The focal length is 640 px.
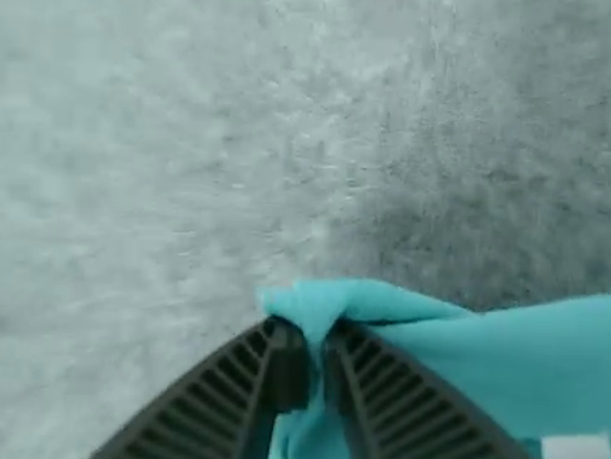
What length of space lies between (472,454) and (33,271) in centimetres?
15.6

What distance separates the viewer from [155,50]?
0.212 meters

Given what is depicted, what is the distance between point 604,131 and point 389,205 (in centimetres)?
6.6

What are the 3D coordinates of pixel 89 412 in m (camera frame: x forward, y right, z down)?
(0.189, -0.062, 0.052)

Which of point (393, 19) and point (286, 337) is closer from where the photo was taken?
point (286, 337)

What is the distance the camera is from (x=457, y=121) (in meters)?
0.190

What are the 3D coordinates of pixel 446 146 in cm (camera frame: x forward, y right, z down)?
(18.9, 4.2, -2.5)

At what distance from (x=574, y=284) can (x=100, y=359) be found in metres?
0.137

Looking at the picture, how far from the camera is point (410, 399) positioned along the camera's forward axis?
101 millimetres

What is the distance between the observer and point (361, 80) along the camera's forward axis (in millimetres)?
198

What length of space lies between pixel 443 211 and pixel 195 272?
0.246 ft

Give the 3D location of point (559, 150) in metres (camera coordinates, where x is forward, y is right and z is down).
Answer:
(0.183, 0.074, -0.023)

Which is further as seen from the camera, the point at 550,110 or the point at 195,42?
the point at 195,42

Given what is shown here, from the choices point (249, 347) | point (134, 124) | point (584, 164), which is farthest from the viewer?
point (134, 124)

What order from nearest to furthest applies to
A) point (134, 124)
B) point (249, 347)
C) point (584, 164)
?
1. point (249, 347)
2. point (584, 164)
3. point (134, 124)

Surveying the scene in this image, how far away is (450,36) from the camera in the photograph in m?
0.197

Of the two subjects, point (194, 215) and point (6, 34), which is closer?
point (194, 215)

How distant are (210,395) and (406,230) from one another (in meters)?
0.097

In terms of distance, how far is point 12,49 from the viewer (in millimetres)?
221

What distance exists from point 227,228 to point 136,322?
38mm

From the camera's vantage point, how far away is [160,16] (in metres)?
0.215

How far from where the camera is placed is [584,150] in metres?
0.182

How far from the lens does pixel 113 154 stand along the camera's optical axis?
20.6 centimetres
